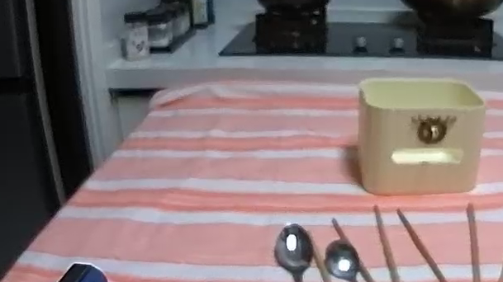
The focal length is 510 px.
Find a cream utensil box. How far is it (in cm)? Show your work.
Position in the image: (418, 139)
Edge pixels: (358, 136), (481, 136)
Apparent size = 481 − 358 = 123 px
Actual size ≈ 16.5 cm
Depth = focal length × actual size ÷ apparent size = 510 × 16.5 ÷ 123 = 68.4 cm
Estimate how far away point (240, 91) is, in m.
1.048
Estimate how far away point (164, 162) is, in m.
0.763
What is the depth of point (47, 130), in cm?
108.3
